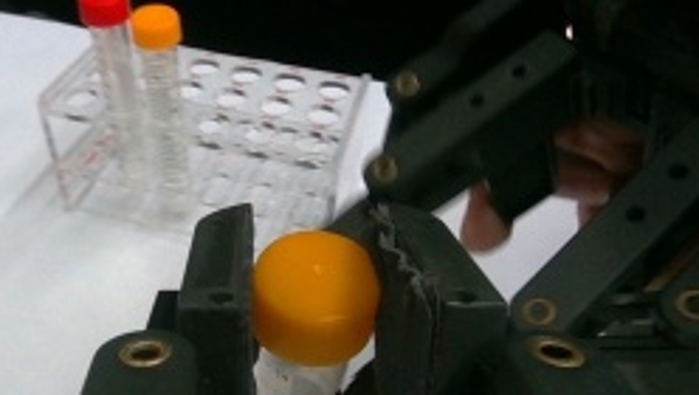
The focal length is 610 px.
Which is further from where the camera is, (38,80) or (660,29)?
(38,80)

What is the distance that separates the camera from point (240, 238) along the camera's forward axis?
0.295 feet

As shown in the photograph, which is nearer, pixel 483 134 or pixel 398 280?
pixel 398 280

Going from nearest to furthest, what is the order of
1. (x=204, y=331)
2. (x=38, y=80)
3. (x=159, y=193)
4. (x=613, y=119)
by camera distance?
(x=204, y=331) < (x=613, y=119) < (x=159, y=193) < (x=38, y=80)

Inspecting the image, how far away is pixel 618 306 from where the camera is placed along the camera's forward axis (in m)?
0.11

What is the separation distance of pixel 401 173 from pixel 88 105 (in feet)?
0.72

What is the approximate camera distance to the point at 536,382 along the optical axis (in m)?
0.07

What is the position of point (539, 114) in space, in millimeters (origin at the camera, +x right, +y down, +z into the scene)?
(41, -18, 143)

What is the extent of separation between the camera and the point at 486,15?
14.6 centimetres

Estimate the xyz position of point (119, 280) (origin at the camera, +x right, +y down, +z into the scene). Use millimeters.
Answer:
(-118, 43, 300)

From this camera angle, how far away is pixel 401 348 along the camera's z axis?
0.08 metres

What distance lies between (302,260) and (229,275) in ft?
0.04

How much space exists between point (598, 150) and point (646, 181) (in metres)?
0.06

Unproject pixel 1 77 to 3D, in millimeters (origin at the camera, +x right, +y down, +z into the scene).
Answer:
(-257, -90, 425)

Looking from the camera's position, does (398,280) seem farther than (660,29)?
No

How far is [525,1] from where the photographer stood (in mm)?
145

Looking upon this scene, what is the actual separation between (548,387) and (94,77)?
0.31 m

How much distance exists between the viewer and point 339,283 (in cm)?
8.6

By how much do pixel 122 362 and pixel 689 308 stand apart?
0.287 feet

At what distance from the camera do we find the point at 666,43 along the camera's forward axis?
12.4cm

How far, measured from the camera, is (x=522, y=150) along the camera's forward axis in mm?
149

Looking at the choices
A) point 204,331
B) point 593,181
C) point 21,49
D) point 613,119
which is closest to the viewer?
point 204,331

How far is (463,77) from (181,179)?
0.689 feet
